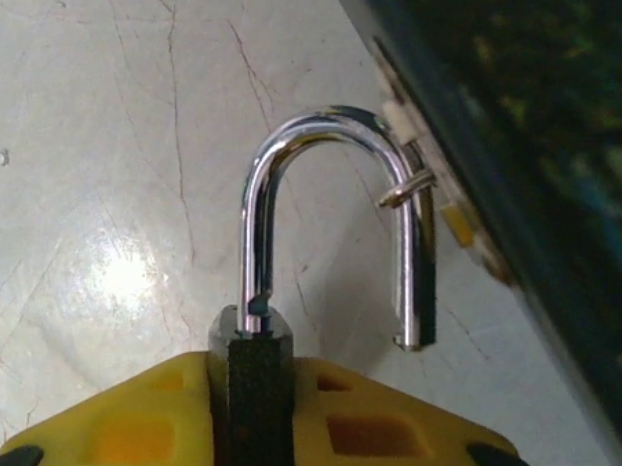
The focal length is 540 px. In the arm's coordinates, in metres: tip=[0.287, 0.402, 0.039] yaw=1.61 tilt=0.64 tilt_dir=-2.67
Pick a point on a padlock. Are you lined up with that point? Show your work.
Padlock: at (261, 397)
Spot straight below the gripper: (253, 389)
Offset right in the image ≈ 0.008 m
Offset up in the image ≈ 0.005 m
Image right, in the arm's axes = (cos(yaw), sin(yaw)) = (cos(1.61), sin(1.61)) = (-0.039, 0.999)
Image up, in the arm's axes = (-sin(yaw), cos(yaw)) = (-0.999, -0.039)
Move = offset right · image right + offset up · image up = 0.008 · (-0.039, 0.999) + 0.005 · (-0.999, -0.039) = (-0.005, 0.008) m
Target = tip + move = (0.287, 0.402) + (-0.005, 0.008) = (0.282, 0.410) m
Length of the move = √((-0.005)² + 0.008²) = 0.009 m
Lined up (within 0.02 m)? 0.009 < 0.02, so yes
